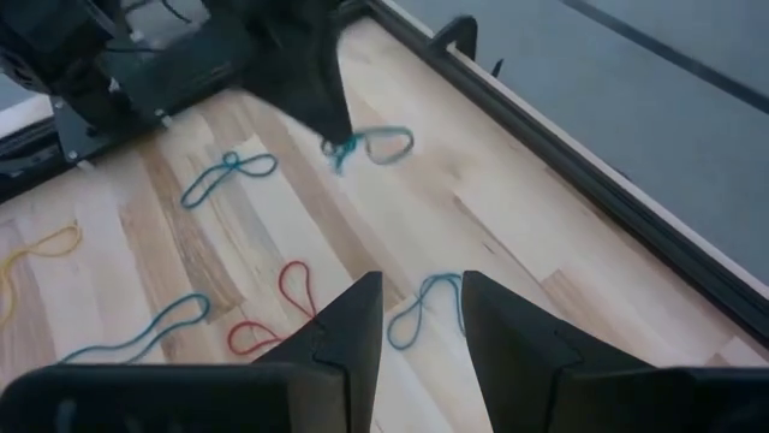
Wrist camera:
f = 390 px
Distance from the claw tips to the black frame rail at (729, 294) is estimated at thirty-three centimetres.
